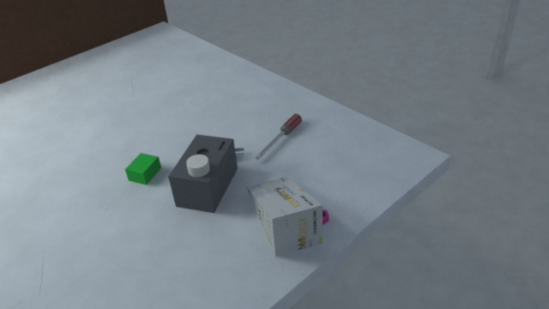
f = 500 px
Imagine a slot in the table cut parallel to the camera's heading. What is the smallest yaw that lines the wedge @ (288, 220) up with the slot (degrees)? 15
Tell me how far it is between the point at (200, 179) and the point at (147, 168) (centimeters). 12
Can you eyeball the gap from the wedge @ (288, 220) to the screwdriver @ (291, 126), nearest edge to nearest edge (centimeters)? 5
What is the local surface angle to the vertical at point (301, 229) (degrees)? 0
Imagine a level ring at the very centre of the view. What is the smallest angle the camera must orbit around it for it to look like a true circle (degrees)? 52
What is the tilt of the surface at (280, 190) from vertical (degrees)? 64
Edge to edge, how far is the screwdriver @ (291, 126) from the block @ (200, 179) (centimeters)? 3
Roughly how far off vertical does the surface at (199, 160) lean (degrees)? 90
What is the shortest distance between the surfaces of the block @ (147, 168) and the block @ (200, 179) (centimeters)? 6
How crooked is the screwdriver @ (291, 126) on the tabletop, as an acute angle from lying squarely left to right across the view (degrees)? 58
